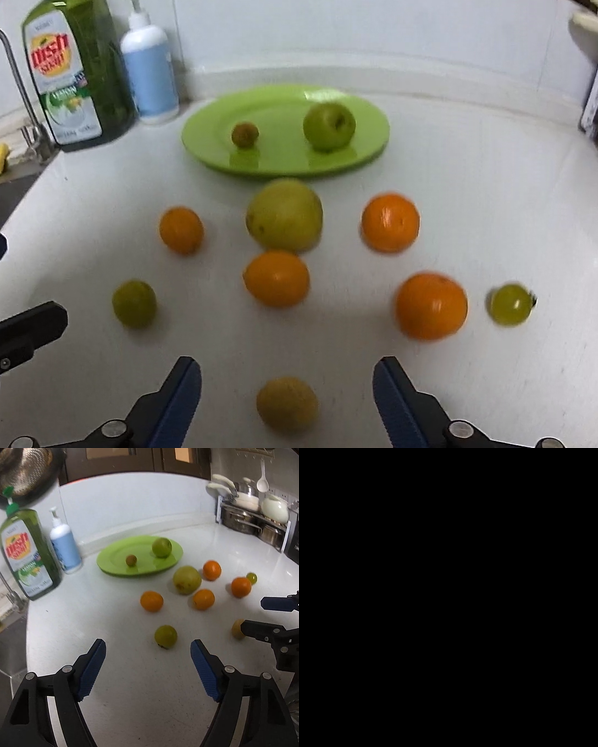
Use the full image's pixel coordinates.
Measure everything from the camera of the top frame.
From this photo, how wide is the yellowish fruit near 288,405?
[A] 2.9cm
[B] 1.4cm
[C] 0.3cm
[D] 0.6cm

[A] 2.9cm

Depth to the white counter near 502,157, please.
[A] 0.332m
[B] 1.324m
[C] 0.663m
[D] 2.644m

[A] 0.332m

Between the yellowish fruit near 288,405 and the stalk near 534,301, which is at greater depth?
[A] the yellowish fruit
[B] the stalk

[B] the stalk

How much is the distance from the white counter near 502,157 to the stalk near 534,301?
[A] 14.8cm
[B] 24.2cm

[B] 24.2cm

